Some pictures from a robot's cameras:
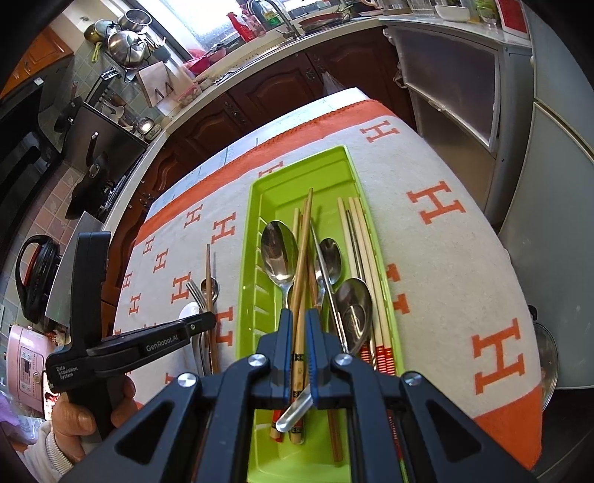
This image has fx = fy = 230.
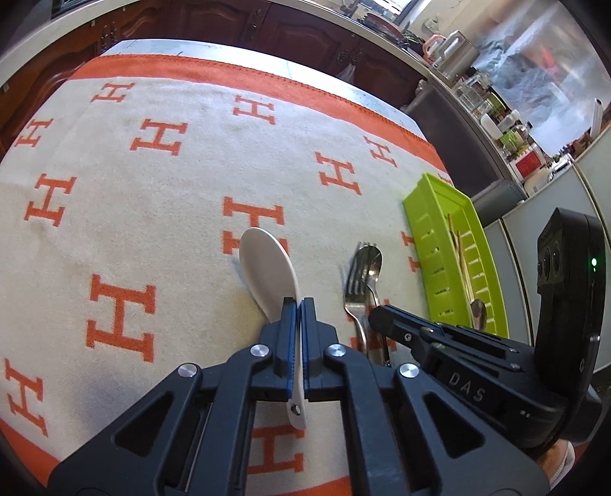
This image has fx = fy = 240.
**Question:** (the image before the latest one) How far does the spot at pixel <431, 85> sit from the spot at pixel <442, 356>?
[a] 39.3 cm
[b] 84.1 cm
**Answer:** [b]

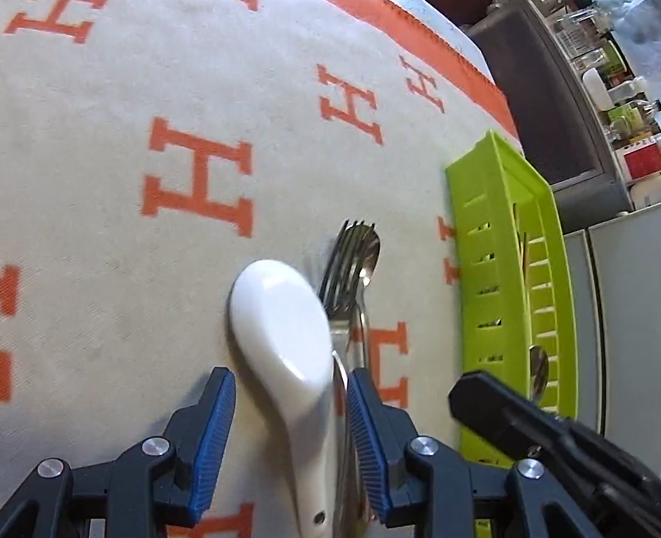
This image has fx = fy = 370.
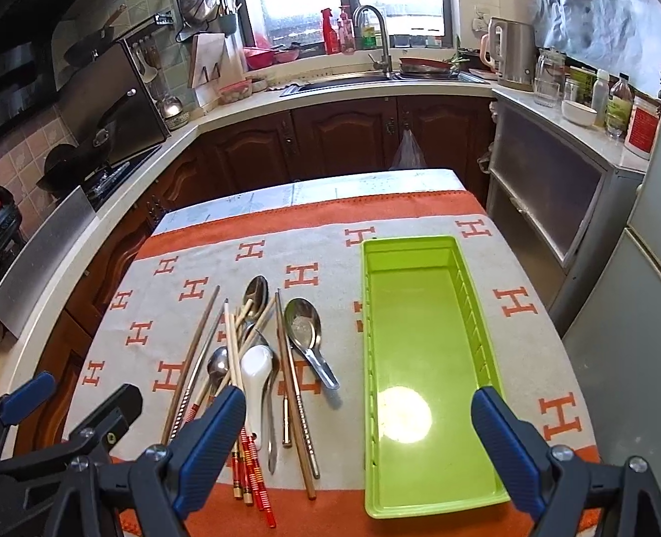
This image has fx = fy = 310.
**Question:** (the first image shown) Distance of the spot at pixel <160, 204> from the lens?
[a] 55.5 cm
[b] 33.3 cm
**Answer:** [a]

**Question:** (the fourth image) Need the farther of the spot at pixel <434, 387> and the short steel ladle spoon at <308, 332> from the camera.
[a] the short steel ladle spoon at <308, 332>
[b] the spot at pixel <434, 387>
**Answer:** [a]

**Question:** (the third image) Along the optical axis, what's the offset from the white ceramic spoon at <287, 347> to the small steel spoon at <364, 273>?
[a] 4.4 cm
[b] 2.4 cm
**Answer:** [a]

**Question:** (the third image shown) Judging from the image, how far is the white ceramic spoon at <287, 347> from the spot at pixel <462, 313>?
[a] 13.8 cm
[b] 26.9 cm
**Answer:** [a]

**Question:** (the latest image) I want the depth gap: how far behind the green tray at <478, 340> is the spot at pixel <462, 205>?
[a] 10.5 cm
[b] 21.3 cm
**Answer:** [b]

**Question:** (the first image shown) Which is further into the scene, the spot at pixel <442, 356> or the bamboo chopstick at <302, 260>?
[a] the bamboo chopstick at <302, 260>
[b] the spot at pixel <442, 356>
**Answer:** [a]

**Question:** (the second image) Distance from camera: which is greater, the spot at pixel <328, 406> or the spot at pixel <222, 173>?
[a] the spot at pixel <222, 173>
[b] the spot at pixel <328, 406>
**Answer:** [a]

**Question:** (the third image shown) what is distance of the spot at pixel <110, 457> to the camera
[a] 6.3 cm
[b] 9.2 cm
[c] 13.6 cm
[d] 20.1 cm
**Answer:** [b]

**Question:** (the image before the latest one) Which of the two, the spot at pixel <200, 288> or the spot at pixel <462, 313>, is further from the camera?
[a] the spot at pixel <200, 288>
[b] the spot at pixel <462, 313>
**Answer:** [b]

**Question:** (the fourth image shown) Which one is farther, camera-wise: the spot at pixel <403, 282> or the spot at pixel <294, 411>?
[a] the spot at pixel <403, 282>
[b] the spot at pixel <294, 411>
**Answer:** [a]

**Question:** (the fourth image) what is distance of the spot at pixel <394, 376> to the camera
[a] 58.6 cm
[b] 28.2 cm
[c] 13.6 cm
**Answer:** [b]

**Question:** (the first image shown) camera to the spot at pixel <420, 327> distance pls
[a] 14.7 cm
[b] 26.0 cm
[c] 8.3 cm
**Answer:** [a]

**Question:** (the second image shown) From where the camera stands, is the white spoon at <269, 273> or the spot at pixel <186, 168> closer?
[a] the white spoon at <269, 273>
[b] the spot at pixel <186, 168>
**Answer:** [a]

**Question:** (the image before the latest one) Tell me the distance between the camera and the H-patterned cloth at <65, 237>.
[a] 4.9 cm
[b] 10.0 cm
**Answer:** [b]

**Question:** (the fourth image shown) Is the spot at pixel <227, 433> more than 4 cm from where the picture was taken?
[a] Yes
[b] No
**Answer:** [a]

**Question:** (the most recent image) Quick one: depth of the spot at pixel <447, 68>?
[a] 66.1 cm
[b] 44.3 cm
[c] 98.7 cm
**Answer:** [c]

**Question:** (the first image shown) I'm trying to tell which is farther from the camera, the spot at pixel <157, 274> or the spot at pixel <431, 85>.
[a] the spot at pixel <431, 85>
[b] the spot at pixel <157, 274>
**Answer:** [a]

